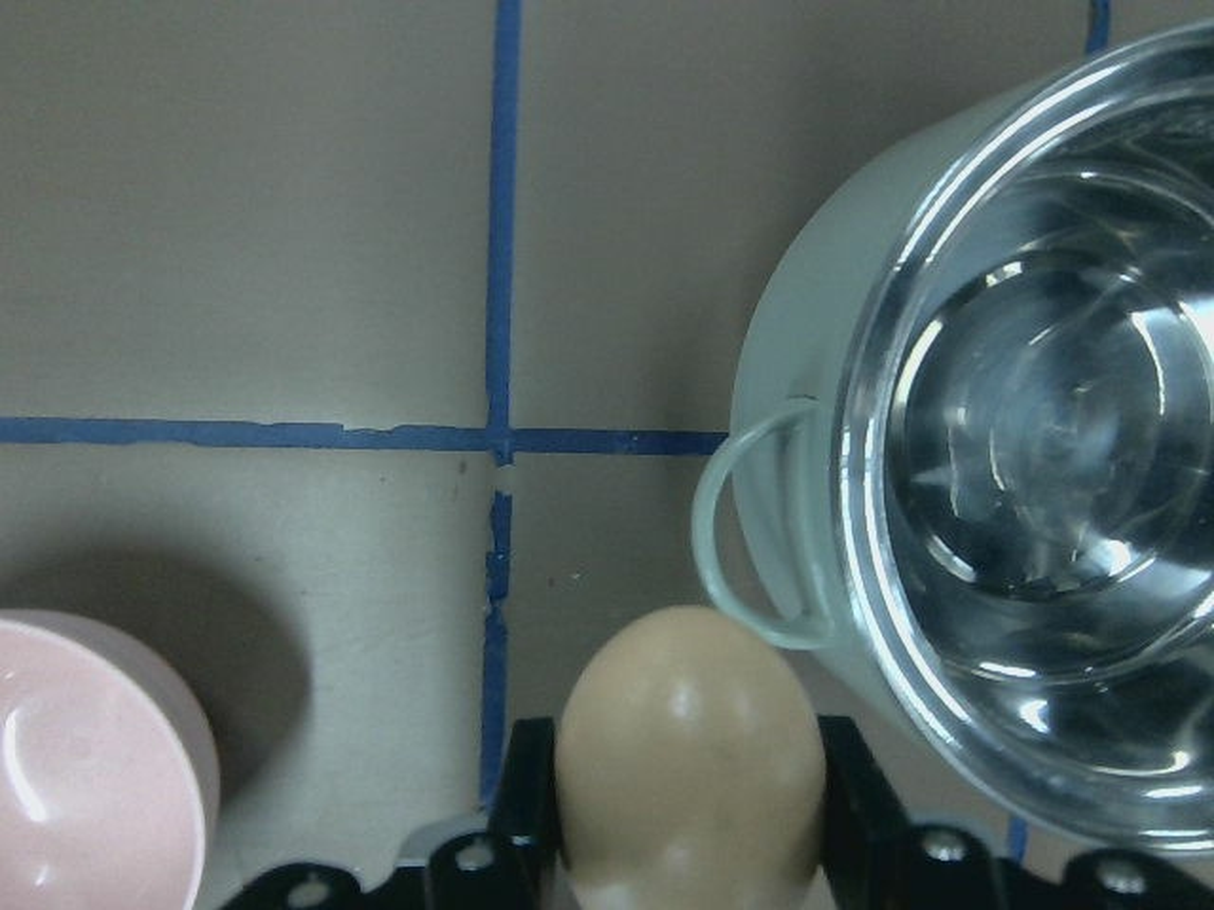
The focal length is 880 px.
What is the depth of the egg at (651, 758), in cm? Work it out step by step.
Actual span ≈ 4.1 cm
Opposite edges: (556, 758), (824, 758)
Apparent span = 824 − 556 = 268 px
Distance = focal length × actual span ÷ apparent span = 880 × 4.1 ÷ 268 = 13.5 cm
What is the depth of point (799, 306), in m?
0.287
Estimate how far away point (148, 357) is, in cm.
34.7
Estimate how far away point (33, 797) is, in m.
0.353
